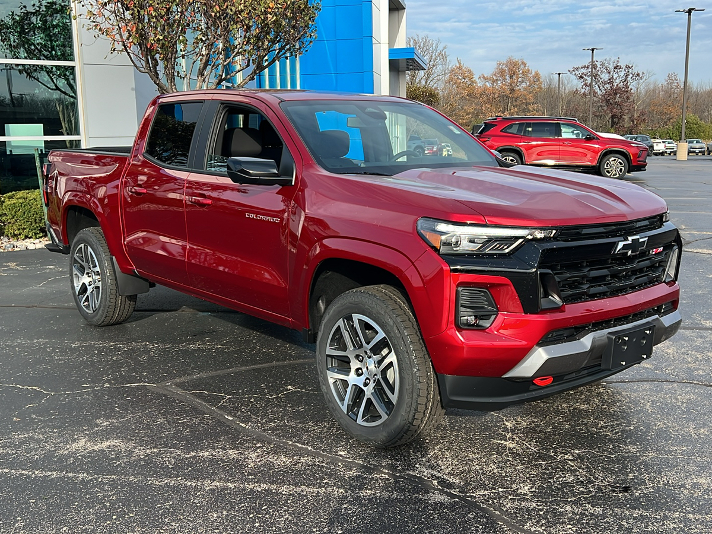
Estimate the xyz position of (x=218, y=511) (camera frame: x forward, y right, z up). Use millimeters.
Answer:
(3286, -602, -1071)

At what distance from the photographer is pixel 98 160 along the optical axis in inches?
245

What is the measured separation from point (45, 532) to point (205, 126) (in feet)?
9.65

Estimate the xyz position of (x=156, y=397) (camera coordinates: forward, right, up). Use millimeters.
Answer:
(4746, -1262, -823)

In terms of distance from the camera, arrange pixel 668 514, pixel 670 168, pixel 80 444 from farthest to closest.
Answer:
pixel 670 168 > pixel 80 444 > pixel 668 514

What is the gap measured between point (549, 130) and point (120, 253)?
1970 cm

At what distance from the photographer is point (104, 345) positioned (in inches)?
233

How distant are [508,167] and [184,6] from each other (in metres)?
7.71

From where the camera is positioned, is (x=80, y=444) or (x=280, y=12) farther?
(x=280, y=12)

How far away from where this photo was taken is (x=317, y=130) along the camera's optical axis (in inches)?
179

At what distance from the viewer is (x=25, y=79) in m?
13.5

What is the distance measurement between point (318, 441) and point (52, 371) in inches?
91.4

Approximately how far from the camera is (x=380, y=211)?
372 centimetres

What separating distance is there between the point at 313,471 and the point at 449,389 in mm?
798

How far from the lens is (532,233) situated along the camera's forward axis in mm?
3412

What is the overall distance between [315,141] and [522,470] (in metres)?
2.19

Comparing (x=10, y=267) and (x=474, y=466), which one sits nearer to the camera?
(x=474, y=466)

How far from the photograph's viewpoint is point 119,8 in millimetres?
11503

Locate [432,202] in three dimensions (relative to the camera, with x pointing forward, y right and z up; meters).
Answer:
(3.56, 0.36, 0.31)

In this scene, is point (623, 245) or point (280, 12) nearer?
point (623, 245)

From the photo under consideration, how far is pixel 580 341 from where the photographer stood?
348 centimetres

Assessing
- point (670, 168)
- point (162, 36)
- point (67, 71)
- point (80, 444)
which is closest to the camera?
point (80, 444)

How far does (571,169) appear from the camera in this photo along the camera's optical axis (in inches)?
977
